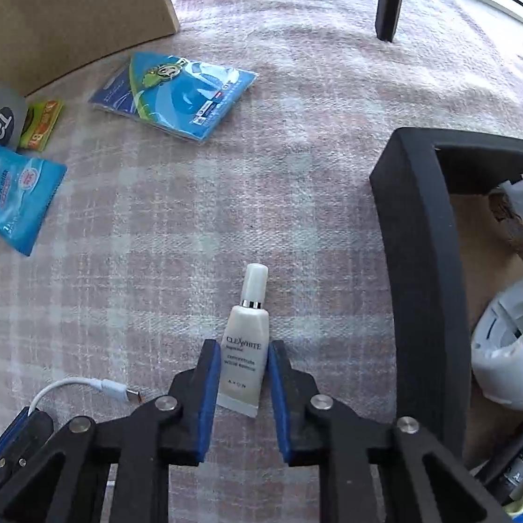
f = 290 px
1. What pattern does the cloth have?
It has a soft plaid pattern of muted, pale colours.
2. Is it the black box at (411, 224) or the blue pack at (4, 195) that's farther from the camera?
blue pack
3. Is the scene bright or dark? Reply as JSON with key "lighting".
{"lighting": "bright"}
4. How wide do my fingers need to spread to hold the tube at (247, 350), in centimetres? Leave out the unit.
1.9
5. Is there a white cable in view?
Yes, at the lower left.
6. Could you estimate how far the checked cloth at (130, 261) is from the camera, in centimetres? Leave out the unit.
12.8
